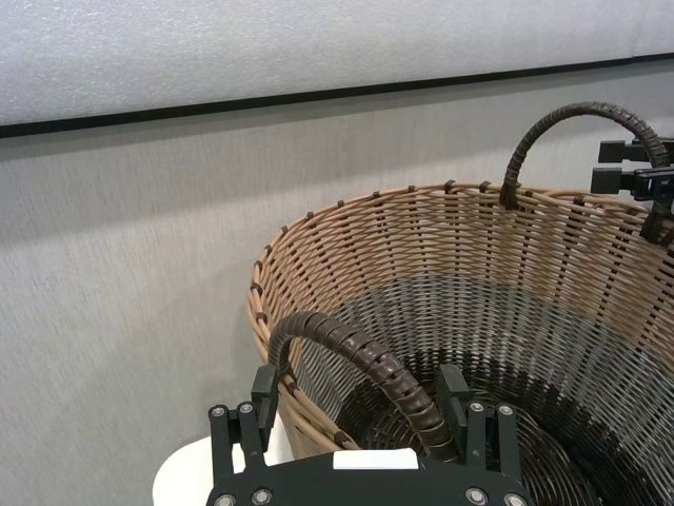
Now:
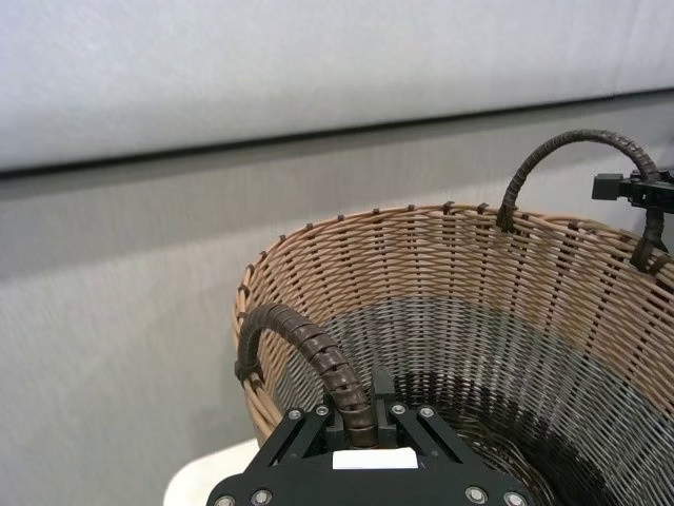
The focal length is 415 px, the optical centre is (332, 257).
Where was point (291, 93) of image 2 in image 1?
[287, 48]
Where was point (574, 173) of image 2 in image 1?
[586, 142]
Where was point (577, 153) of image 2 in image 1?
[590, 121]
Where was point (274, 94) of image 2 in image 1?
[269, 49]
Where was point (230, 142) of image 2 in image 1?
[221, 102]
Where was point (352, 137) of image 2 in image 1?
[353, 99]
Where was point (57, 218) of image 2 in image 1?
[38, 183]
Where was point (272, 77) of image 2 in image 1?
[266, 30]
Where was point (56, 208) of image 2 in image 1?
[36, 172]
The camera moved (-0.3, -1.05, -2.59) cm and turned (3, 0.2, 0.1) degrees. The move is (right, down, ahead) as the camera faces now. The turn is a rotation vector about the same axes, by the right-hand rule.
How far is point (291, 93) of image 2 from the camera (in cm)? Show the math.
In image 1: (287, 48)
Lens distortion: small
Without the rotation = (287, 48) rotated by (-3, -0.2, -0.1) degrees = (286, 75)
Disparity in y = 75 - 93 = -18 px
Pixels from centre = 75 - 257 = -182 px
Depth = (focal length * move down - pixels from centre * move ahead) / disparity = (415 * (-1.05) - (-182) * (-2.59)) / (-18) = (-435.75 - 471.38) / (-18) = -907.13 / (-18) = 50.4 cm
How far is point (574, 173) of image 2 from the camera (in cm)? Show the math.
In image 1: (586, 142)
Lens distortion: small
Without the rotation = (586, 142) rotated by (-3, -0.2, -0.1) degrees = (581, 165)
Disparity in y = 165 - 173 = -8 px, too small to triangulate
Estimated depth: about 84.5 cm
